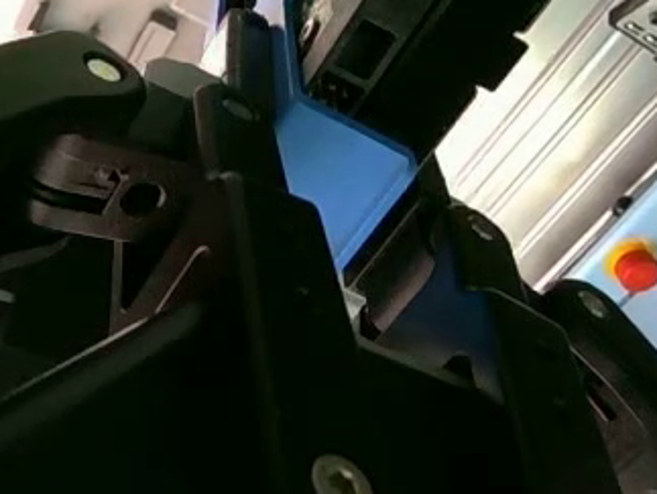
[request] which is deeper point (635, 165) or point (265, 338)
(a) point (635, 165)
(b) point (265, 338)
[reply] (a) point (635, 165)
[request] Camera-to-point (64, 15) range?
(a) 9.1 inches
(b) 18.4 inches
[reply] (b) 18.4 inches
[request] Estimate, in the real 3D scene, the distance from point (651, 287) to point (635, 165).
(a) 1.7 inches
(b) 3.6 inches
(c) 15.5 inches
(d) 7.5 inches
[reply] (b) 3.6 inches
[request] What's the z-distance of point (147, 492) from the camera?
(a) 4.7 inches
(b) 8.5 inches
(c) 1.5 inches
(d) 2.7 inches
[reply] (d) 2.7 inches
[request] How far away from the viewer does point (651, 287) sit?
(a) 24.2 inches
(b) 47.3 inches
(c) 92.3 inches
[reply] (a) 24.2 inches
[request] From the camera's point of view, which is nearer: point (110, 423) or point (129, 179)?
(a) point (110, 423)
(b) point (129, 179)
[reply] (a) point (110, 423)
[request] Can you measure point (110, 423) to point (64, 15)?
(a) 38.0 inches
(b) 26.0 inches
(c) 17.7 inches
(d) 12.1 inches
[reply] (c) 17.7 inches
